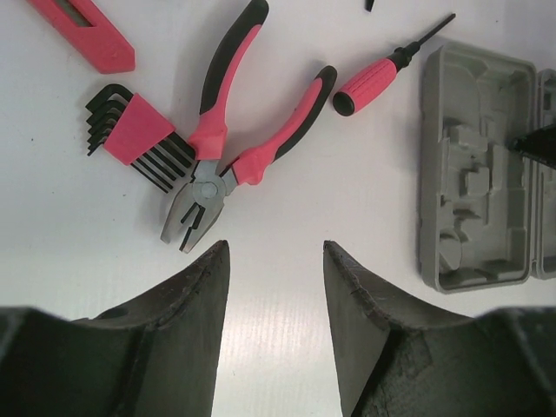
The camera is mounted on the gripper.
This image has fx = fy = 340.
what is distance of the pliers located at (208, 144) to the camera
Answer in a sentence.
The distance between the lens and the pliers located at (208, 144) is 7.5 in.
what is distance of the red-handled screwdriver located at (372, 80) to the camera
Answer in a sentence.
The distance between the lens and the red-handled screwdriver located at (372, 80) is 9.4 in.
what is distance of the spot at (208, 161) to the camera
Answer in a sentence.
The distance between the lens and the spot at (208, 161) is 7.6 in.
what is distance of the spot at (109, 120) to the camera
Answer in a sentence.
The distance between the lens and the spot at (109, 120) is 7.2 in.
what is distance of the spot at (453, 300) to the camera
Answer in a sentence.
The distance between the lens and the spot at (453, 300) is 12.1 in.
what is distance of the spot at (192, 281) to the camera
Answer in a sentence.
The distance between the lens and the spot at (192, 281) is 3.9 in.
